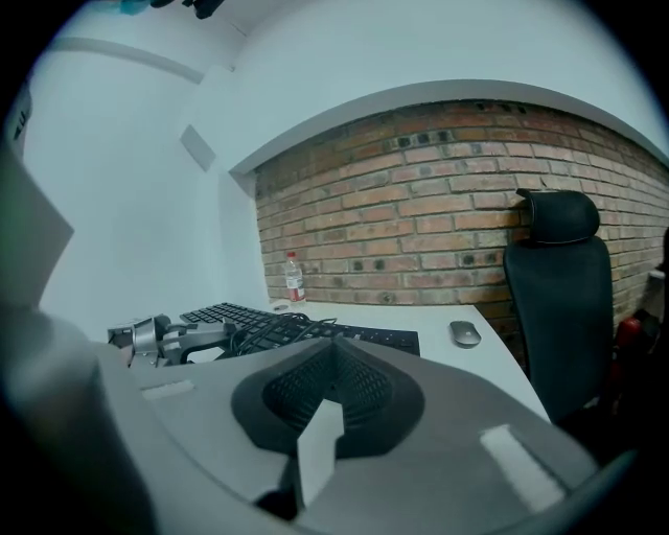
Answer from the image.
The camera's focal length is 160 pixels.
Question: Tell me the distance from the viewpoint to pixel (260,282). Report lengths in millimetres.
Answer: 821 mm.

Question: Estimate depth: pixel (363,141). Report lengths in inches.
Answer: 20.2 in.

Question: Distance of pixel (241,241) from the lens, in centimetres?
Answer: 73.9 cm.

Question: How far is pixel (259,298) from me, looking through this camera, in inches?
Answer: 31.9 in.

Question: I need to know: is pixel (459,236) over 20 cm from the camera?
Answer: Yes.

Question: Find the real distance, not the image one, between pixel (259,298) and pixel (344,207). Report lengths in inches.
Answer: 25.4 in.

